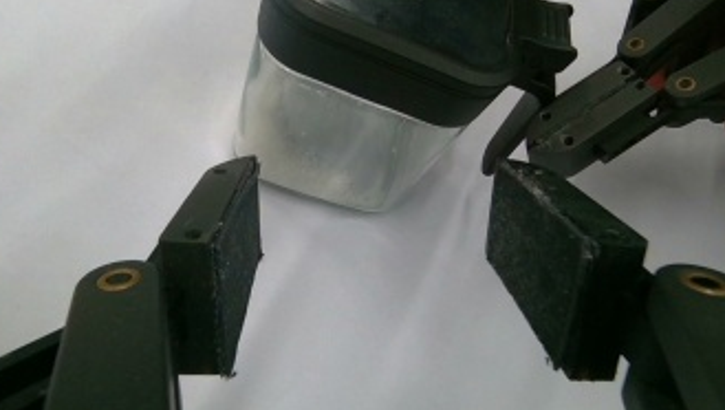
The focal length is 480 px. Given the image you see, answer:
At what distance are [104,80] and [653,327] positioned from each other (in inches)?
7.73

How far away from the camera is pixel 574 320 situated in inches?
2.95

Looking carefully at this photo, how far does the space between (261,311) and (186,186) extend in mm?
55

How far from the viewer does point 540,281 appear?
84 mm

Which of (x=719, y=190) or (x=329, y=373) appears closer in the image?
(x=329, y=373)

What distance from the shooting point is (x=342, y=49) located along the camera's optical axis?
12.6cm

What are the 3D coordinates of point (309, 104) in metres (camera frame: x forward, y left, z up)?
(0.146, 0.017, 0.031)

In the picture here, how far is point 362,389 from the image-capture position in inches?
6.62

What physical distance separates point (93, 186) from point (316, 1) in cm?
10.5

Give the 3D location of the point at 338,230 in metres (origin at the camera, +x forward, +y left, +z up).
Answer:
(0.191, 0.010, -0.010)

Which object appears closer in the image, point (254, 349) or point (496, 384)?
point (254, 349)

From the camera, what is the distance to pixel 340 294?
0.180m

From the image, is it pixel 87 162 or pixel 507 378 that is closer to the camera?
pixel 87 162

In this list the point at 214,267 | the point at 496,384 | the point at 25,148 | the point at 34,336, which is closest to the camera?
the point at 214,267

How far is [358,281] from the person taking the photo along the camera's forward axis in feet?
0.606

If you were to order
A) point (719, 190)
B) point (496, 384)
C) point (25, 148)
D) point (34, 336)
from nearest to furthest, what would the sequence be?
1. point (34, 336)
2. point (25, 148)
3. point (496, 384)
4. point (719, 190)

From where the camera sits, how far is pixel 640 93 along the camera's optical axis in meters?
0.153

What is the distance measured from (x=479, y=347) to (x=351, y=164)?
0.288 feet

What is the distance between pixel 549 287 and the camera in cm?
8.1

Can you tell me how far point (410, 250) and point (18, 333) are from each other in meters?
0.139

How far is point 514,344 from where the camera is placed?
0.196 m

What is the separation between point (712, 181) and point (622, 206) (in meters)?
0.075

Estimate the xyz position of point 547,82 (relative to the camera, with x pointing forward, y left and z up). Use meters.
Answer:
(0.165, -0.062, 0.041)
